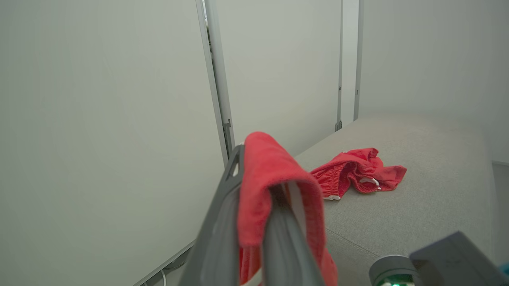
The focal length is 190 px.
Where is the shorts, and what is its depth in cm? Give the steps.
Pixel: (358, 175)
Edges: (354, 149), (362, 193)
Size in pixels = √((362 − 354)² + (193 − 149)²) = 45 px
Real size ≈ 11.2 cm
Distance from the camera = focal length × real size ÷ size in pixels = 190 × 11.2 ÷ 45 = 47.3 cm
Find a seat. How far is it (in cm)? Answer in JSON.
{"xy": [429, 190], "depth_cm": 44.9}
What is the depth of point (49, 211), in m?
0.441
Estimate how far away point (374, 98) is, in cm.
126.9
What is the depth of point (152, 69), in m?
0.553
